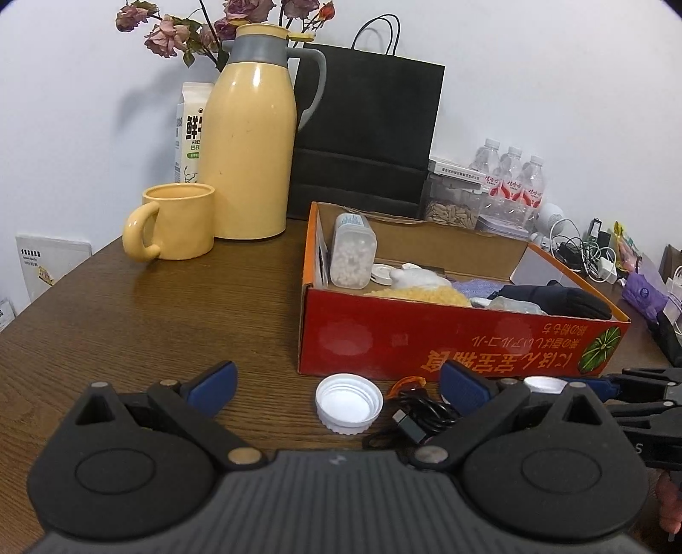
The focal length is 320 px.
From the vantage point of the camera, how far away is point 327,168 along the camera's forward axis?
530 mm

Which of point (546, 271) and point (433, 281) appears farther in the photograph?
point (546, 271)

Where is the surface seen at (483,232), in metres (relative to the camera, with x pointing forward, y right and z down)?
(0.415, 0.204, -0.073)

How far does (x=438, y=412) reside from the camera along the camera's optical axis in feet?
0.534

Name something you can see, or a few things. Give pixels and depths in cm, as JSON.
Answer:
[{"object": "yellow thermos", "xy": [249, 140], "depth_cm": 36.9}, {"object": "red cardboard box", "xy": [426, 345], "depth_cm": 20.6}, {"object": "yellow mug", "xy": [177, 228], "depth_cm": 32.8}, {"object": "black paper bag", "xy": [366, 128], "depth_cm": 50.1}]

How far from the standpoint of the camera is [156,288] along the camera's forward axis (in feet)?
0.942

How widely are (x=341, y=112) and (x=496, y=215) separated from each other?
391mm

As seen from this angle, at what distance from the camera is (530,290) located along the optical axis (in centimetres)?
28.9

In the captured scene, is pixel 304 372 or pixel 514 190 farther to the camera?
pixel 514 190

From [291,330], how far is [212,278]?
119 millimetres

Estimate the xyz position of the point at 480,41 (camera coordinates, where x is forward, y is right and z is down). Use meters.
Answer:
(0.492, 0.309, -0.531)

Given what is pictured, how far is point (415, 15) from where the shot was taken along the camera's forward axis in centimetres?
47.5

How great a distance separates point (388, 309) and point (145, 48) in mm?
793

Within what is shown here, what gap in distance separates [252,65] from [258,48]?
0.029 m

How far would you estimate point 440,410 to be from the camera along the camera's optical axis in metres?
0.163

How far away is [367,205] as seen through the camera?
0.553m

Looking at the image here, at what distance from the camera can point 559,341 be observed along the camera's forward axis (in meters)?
0.218
